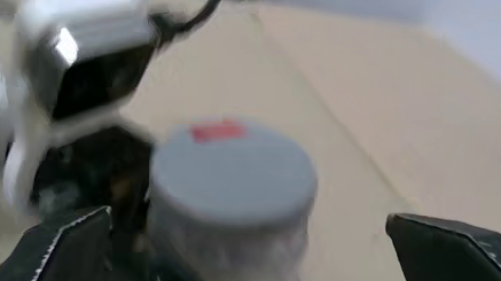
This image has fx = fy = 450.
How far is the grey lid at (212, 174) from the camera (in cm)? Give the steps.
Actual size ≈ 4.3 cm
Endpoints: (151, 174), (315, 174)
Apparent size = 315 - 151 = 164 px
Distance = focal length * actual size / apparent size = 450 * 4.3 / 164 = 11.8 cm
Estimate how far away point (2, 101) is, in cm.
21.4
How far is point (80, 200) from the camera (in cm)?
17.9
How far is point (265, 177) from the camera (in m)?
0.117
